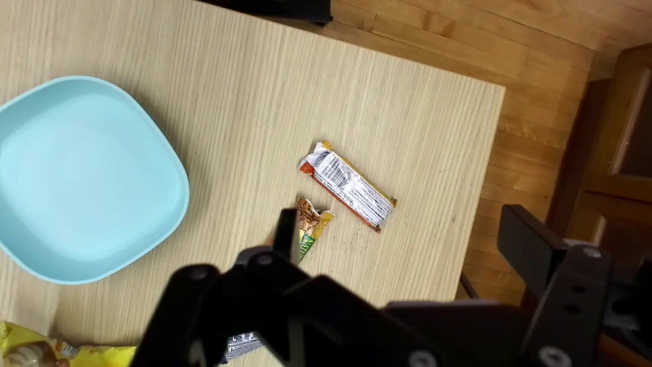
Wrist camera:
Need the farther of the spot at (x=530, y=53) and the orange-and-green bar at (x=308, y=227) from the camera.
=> The spot at (x=530, y=53).
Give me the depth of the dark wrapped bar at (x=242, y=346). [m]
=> Approx. 0.428 metres.
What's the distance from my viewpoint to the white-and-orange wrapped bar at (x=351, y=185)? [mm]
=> Approx. 417 millimetres.
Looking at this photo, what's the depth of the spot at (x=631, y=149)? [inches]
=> Approx. 41.8 inches.
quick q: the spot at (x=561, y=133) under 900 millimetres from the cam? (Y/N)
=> N.
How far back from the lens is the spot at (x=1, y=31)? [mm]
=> Approx. 362 millimetres.
